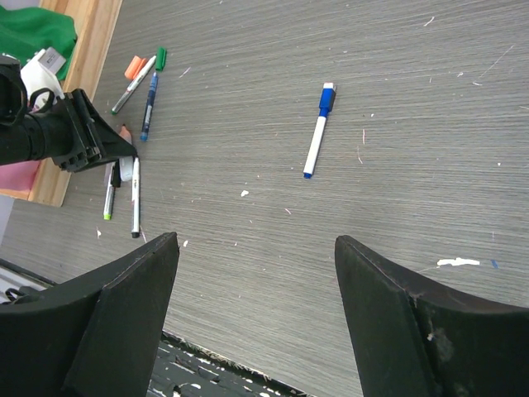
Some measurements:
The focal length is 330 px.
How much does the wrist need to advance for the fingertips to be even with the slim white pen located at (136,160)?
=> Something like 0.295 meters.
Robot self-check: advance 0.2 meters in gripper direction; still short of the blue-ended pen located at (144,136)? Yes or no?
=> yes
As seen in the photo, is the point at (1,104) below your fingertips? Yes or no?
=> No.
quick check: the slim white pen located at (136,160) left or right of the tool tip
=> Left!
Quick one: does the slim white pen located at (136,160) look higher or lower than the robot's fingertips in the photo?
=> In the photo, the slim white pen located at (136,160) appears higher than the robot's fingertips.
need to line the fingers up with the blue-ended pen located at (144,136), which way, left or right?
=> Easy: left.
